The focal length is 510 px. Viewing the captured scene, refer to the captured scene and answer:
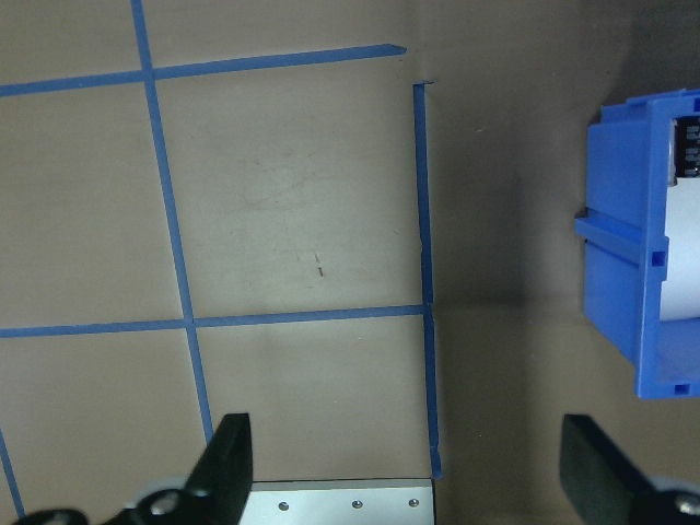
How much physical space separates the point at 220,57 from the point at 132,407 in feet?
1.209

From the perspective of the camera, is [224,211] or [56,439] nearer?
[224,211]

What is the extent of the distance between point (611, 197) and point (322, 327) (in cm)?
28.2

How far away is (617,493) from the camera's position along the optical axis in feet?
0.352

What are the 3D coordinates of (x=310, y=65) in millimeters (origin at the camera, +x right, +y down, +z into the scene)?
(-39, -173, 443)

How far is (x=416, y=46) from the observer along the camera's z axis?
43.4 cm

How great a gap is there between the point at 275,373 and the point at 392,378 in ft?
0.393

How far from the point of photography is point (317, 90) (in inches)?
17.63

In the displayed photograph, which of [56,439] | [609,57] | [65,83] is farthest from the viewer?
[56,439]

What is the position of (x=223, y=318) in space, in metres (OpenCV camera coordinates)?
(-0.132, 0.056, 0.509)

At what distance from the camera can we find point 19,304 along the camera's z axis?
520 millimetres

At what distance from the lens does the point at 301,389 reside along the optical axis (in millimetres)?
523

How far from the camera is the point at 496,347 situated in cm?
49.6

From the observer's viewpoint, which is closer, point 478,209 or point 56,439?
point 478,209

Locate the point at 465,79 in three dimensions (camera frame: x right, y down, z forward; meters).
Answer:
(0.096, -0.159, 0.437)

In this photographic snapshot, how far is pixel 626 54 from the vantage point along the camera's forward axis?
42.3cm

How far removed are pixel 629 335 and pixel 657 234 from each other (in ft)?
0.296

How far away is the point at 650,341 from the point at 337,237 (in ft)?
0.879

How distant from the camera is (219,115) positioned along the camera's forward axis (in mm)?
459

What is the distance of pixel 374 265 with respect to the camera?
0.484 m

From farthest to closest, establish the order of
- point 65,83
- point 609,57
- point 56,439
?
point 56,439 → point 65,83 → point 609,57

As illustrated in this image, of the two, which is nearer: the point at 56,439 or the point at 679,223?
the point at 679,223

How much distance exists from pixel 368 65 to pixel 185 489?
15.79 inches
